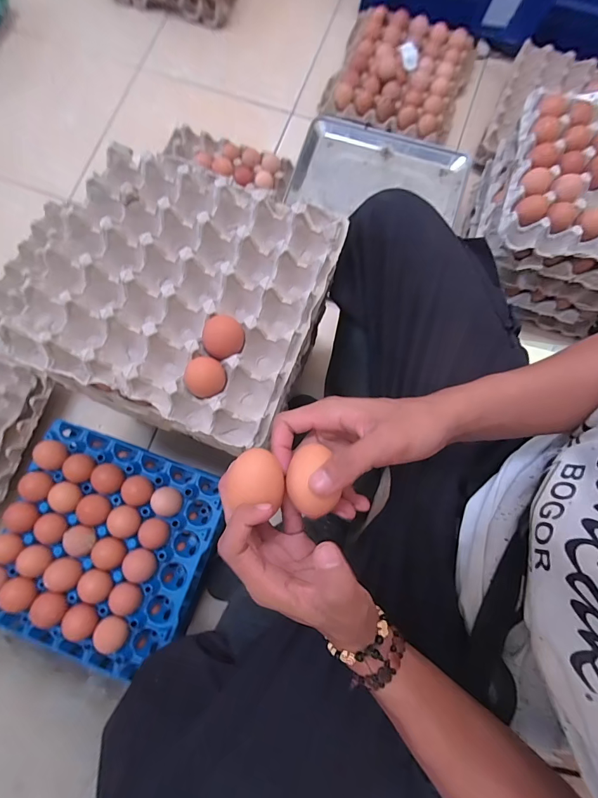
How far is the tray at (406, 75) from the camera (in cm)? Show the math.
Edge pixels: (345, 53), (464, 90)
Physical span ≈ 29.2 cm
Apparent span = √((464 − 345)² + (90 − 53)²) = 125 px
Focal length ≈ 360 px
Distance from the camera = focal length × physical span ÷ apparent span = 360 × 29.2 ÷ 125 = 84.1 cm
